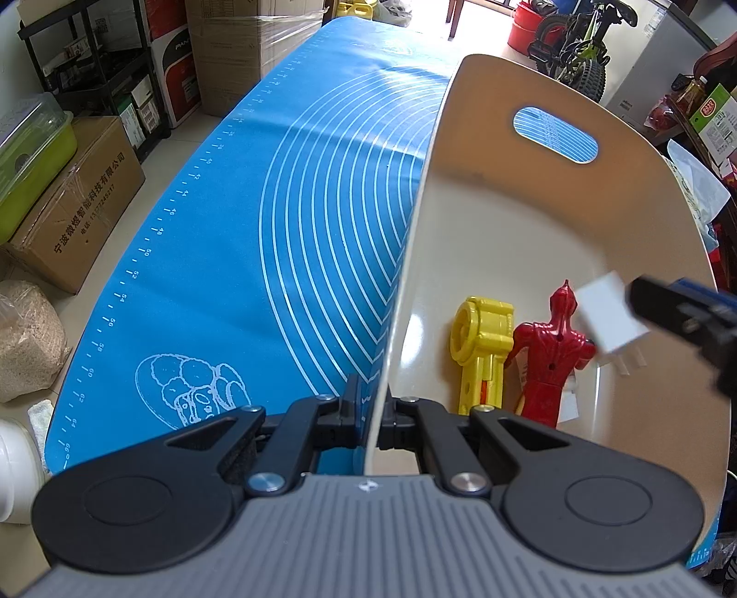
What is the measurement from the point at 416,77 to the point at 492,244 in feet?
0.846

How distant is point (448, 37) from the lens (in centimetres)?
144.4

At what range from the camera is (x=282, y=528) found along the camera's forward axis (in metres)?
0.045

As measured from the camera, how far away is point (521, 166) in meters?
0.267

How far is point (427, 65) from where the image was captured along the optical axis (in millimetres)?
385

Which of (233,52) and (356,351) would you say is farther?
(233,52)

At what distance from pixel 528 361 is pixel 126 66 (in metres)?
1.033

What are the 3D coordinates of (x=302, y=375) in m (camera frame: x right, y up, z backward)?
(-0.041, -0.045, -0.201)

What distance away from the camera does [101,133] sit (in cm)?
54.9

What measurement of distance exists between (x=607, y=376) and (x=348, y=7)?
4.963ft

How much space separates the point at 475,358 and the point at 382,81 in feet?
1.108

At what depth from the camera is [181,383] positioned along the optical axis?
7.34 inches

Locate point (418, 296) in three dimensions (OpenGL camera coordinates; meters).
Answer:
(0.033, 0.004, -0.233)

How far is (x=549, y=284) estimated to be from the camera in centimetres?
25.6

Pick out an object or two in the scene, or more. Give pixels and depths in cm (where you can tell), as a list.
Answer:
- yellow toy (484, 336): 18.2 cm
- blue mat (277, 230): 24.1 cm
- beige plastic bin (530, 230): 27.7 cm
- charger (608, 317)

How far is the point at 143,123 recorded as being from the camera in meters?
0.734

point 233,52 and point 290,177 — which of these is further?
point 233,52
